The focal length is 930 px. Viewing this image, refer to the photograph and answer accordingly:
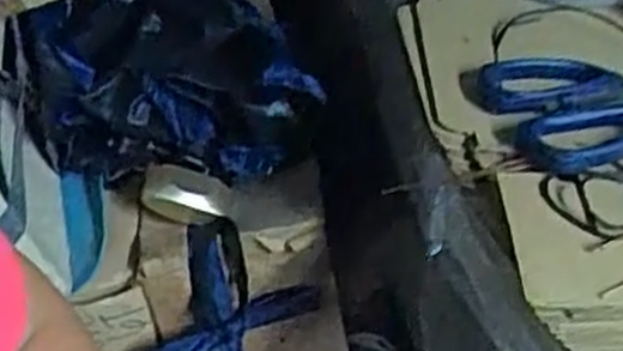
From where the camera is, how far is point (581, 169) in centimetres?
42.7

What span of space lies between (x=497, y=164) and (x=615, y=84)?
3.33 inches

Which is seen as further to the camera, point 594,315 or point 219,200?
point 219,200

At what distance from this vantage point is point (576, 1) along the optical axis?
0.533 m

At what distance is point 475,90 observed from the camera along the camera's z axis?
1.543 feet

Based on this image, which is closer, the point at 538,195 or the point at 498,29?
the point at 538,195

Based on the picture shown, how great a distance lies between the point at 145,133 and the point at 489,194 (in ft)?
0.731

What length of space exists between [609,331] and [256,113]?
0.255 m

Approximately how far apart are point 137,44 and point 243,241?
124 mm

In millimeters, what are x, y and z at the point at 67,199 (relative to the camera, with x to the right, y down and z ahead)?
(-153, 15, 595)

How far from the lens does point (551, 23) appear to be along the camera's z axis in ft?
1.705

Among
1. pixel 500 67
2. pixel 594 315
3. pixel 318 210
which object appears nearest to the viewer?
pixel 594 315

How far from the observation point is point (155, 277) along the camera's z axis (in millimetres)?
522

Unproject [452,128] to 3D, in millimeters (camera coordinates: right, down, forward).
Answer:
(68, -23, 450)

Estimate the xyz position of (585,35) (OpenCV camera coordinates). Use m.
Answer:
(0.153, -0.079, 0.518)

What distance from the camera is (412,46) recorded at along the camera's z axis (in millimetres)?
516

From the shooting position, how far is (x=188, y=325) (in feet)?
1.801

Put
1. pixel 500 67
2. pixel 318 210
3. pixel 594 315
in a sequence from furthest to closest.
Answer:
1. pixel 318 210
2. pixel 500 67
3. pixel 594 315

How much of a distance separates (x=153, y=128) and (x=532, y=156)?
0.761 feet

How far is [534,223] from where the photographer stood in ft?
1.337

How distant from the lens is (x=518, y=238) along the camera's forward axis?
0.406 meters

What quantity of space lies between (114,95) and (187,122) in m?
0.046

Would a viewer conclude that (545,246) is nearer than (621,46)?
Yes
